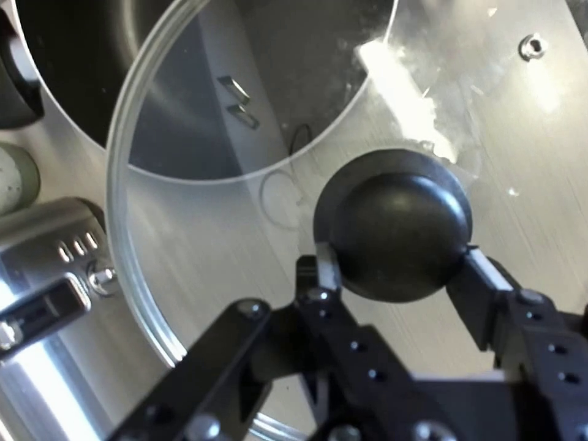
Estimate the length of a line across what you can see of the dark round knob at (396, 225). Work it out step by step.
True span: about 5.6 cm
Opposite edges: (353, 159), (438, 289)
Apparent span = sqrt((438 - 353)^2 + (289 - 159)^2) = 155 px
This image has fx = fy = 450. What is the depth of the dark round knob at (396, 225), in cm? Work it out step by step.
Depth = focal length * true span / apparent span = 450 * 5.6 / 155 = 16.3 cm
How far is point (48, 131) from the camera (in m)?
0.42
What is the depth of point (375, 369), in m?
0.09
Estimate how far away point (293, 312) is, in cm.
12.4
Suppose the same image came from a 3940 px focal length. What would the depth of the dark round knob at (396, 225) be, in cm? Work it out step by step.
Depth = focal length * true span / apparent span = 3940 * 5.6 / 155 = 142.3 cm
